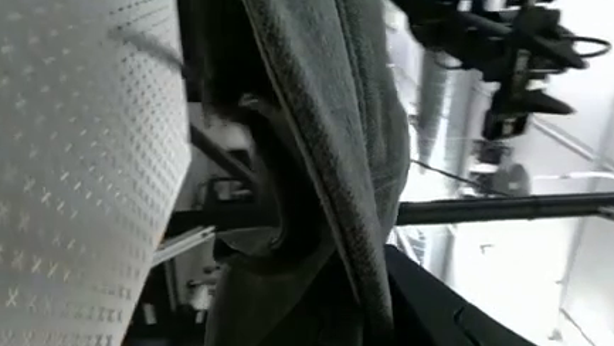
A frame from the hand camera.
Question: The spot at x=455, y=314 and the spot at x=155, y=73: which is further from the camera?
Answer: spot at x=155, y=73

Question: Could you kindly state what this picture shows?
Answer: The picture shows dark grey fabric close to the camera, next to a pale patterned surface, with black equipment in a bright room behind.

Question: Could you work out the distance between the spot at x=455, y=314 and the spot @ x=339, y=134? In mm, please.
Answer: 36

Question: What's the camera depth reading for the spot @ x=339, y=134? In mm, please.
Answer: 83

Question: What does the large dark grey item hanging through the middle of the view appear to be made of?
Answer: Woven fabric, possibly denim.

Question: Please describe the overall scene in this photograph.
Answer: A large piece of dark grey fabric, which may be a garment, fills the middle of the view, beside a pale surface covered in small cross-shaped marks. Behind it is a bright indoor space with white walls, a dark horizontal bar and black equipment with cables at the upper right. The view appears tilted, and parts of it are blurred.

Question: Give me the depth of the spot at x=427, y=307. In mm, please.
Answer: 72

